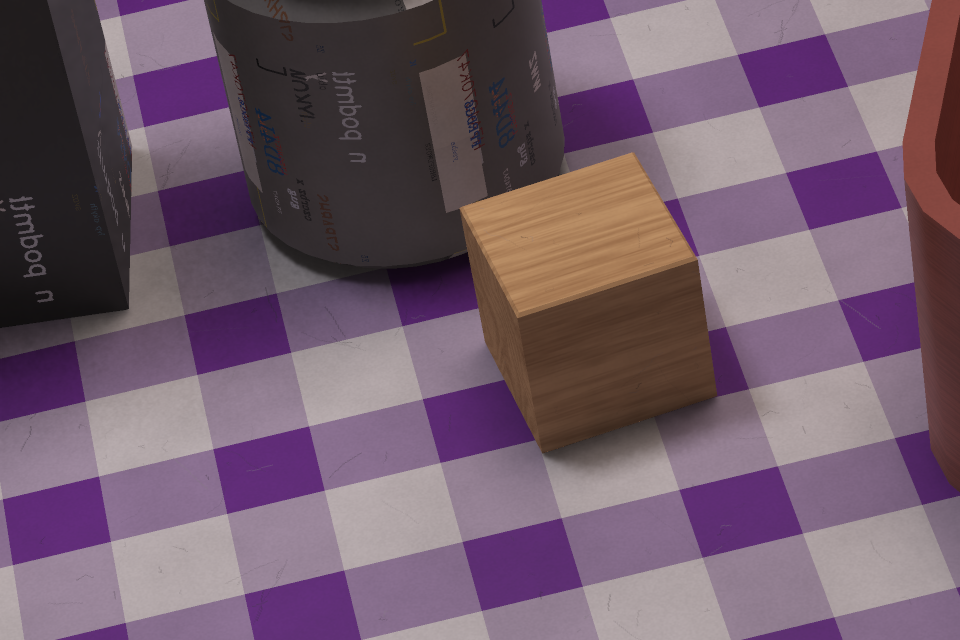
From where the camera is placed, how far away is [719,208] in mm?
1038

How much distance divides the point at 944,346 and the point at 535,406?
0.340ft

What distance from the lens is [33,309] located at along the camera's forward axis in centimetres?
103.9

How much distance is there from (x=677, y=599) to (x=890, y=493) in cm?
5.7

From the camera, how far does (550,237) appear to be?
969 mm

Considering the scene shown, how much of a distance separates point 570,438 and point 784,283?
7.4 cm

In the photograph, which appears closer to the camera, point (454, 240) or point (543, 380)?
point (543, 380)

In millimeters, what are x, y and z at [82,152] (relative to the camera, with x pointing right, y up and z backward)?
(-97, 41, -1007)

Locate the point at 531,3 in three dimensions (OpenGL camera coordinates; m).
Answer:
(0.013, 0.078, -1.015)

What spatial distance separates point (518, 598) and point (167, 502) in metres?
0.095

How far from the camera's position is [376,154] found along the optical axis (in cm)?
100.7

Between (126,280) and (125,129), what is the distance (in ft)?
0.183

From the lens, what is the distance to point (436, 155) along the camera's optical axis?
3.313 ft

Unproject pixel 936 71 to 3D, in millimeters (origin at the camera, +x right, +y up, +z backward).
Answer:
(104, 56, -934)

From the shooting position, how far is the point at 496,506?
96.8 centimetres

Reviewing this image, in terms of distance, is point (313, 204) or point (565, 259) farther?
point (313, 204)

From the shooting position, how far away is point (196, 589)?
961mm

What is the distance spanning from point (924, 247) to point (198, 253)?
0.225 m

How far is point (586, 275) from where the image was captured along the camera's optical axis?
0.957 meters

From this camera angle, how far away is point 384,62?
989 mm
